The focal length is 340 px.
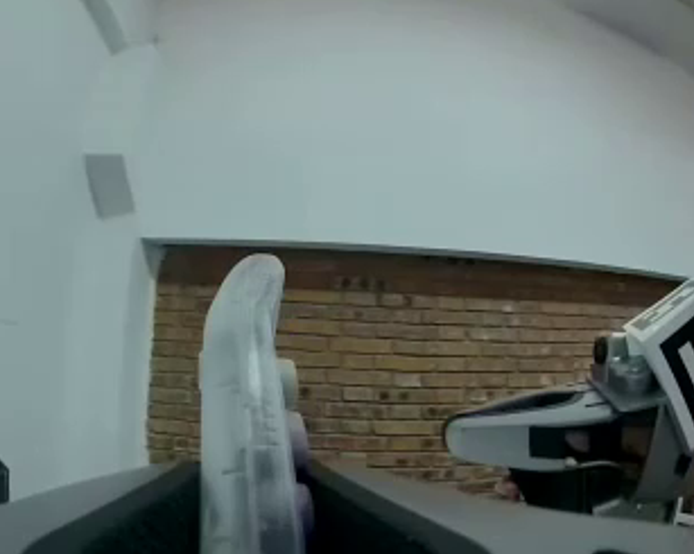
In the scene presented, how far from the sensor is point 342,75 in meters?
1.558

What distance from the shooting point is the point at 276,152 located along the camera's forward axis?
4.613ft

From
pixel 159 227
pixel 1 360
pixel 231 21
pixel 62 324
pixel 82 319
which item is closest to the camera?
pixel 1 360

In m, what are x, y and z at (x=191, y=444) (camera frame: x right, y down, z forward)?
(-0.635, 0.723, 1.249)

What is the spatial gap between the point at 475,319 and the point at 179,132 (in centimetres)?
159.0

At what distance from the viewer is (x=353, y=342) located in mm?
1476

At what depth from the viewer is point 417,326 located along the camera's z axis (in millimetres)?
1546

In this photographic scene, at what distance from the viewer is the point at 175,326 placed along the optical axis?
4.403 feet

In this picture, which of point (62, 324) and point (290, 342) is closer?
point (62, 324)

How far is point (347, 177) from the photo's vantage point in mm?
1443

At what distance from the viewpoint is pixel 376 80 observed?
5.206 feet

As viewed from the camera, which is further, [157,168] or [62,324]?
[157,168]

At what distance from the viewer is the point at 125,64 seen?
113.3cm

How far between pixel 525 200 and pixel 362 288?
878 millimetres

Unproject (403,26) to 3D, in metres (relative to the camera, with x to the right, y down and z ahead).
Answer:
(0.374, -1.367, 1.717)

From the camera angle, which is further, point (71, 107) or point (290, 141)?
point (290, 141)

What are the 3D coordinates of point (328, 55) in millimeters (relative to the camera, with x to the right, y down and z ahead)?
(-41, -1103, 1576)

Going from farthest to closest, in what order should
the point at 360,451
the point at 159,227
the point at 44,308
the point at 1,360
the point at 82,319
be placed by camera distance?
the point at 360,451, the point at 159,227, the point at 82,319, the point at 44,308, the point at 1,360

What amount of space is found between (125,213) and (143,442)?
3.259ft

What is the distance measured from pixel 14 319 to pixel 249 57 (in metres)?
1.550

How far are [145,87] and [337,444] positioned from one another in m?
1.743

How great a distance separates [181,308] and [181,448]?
2.050 ft

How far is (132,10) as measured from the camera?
3.735ft
